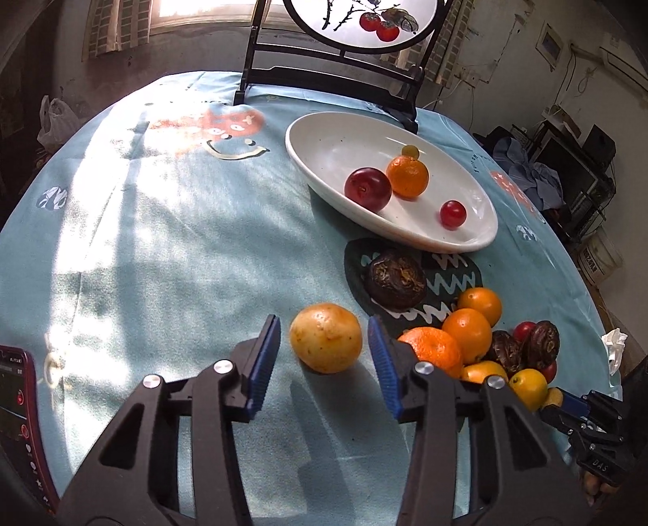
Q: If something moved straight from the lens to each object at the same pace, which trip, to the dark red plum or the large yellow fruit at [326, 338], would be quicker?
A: the large yellow fruit
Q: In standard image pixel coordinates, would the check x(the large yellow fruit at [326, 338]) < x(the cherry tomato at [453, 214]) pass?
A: yes
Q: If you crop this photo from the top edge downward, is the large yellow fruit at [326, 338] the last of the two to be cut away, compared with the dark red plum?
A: yes
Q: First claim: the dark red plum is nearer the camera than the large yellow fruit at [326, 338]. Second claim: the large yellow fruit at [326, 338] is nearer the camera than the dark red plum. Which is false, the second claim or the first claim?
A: the first claim
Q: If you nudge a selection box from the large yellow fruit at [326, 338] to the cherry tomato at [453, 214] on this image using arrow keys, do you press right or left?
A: right
